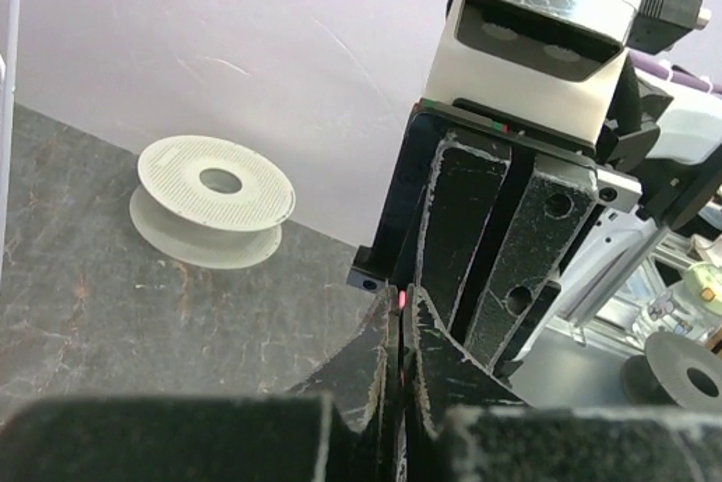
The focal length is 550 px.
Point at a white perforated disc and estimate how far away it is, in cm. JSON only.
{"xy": [215, 183], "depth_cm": 71.0}
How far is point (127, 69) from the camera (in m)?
0.763
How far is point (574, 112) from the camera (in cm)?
17.2
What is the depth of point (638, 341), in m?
0.966
